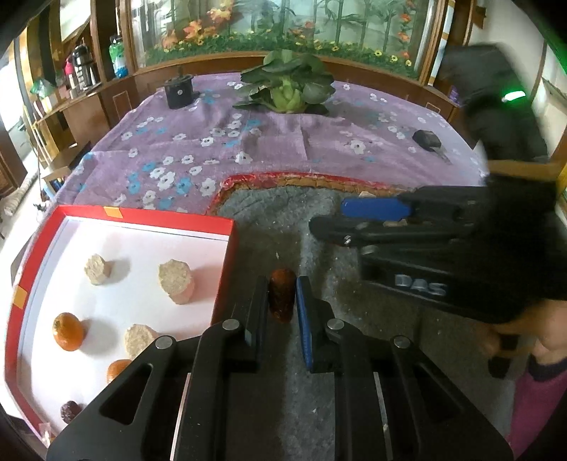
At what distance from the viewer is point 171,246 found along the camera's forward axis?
6.85 inches

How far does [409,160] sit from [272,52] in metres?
0.277

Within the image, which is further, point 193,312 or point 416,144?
point 416,144

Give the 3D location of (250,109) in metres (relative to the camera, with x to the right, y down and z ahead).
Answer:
(-0.055, -0.218, 0.346)

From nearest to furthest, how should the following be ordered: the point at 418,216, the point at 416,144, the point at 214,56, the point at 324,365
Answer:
the point at 324,365 → the point at 418,216 → the point at 416,144 → the point at 214,56

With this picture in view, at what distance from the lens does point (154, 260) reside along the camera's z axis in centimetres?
16.4

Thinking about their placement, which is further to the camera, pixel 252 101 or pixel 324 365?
pixel 252 101

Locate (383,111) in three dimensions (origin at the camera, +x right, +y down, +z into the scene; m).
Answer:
(0.237, -0.278, 0.410)

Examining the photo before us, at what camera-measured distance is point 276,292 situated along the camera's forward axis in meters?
0.123

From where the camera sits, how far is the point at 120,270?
15.4 cm

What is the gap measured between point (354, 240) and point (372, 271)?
3.5cm

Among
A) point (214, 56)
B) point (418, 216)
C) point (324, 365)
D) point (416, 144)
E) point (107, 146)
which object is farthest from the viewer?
point (214, 56)

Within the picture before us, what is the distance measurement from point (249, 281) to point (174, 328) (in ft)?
0.224

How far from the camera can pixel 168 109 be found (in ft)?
1.191

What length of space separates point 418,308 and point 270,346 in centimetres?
13.0

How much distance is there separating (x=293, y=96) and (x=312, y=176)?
174 mm

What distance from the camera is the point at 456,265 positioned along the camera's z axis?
6.3cm

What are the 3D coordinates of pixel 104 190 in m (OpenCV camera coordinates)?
(-0.238, -0.055, 0.220)

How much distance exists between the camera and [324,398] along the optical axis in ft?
0.373

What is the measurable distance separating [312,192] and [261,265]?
93 mm

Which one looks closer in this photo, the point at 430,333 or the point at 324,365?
the point at 324,365

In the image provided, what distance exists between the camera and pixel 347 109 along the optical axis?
15.20 inches

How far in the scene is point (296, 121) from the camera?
311mm
